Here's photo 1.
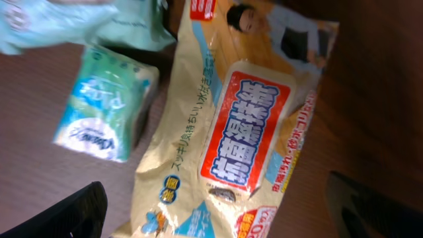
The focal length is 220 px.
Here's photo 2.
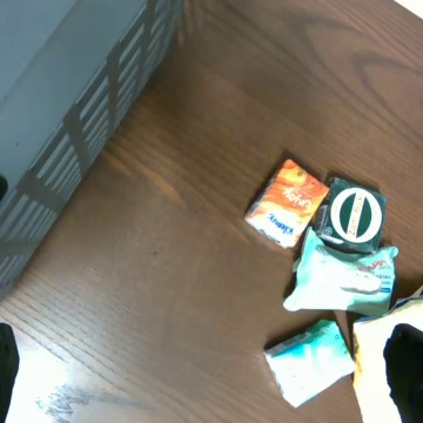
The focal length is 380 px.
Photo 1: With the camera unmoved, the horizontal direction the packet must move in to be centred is right.
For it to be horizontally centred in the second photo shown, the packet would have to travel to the left.
